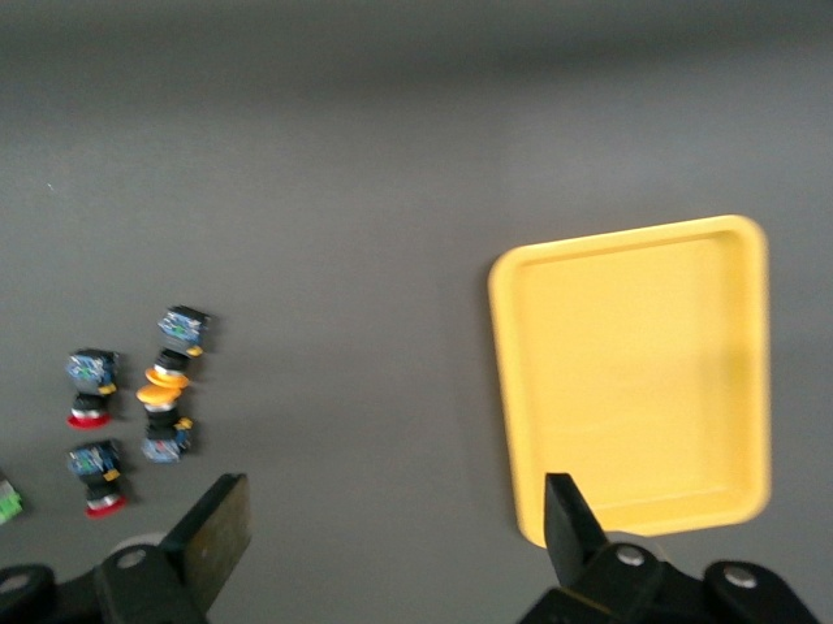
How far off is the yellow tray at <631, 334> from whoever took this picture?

20.7 in.

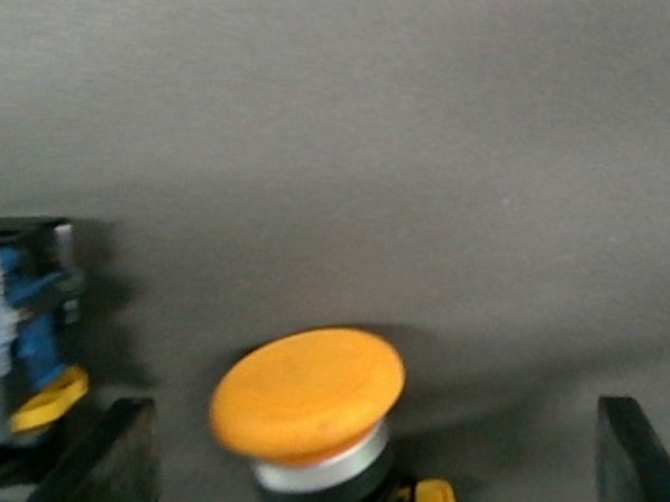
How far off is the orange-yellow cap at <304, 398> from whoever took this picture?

5.6 in.

